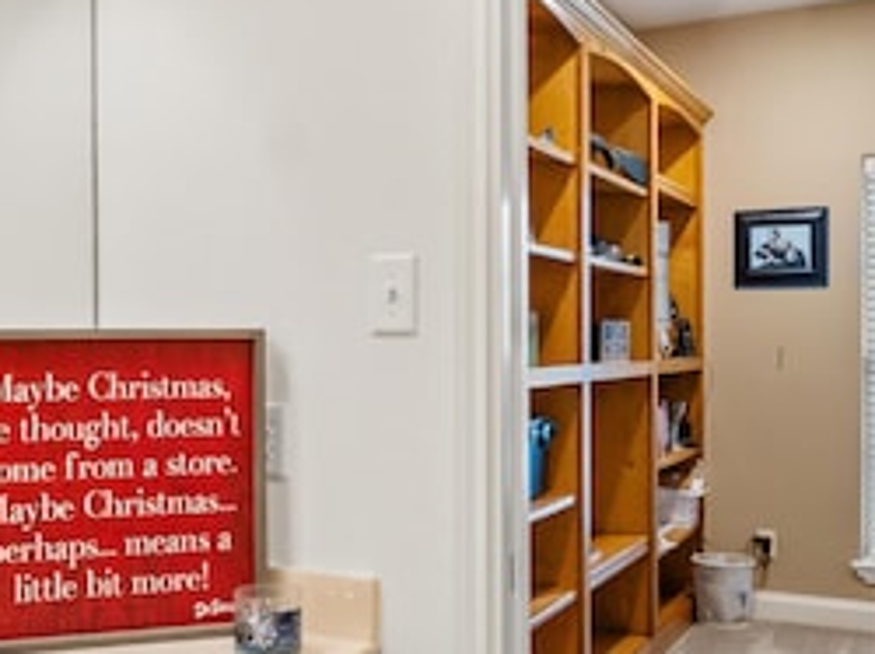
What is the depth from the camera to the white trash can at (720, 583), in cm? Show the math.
Edge pixels: (724, 550), (724, 624)
True size parallel to the image plane ≈ 32.0 cm
Size in pixels = 624 - 550 = 74 px
Focal length ≈ 1100 px
Depth = focal length · true size / size in pixels = 1100 · 32.0 / 74 = 475.7 cm
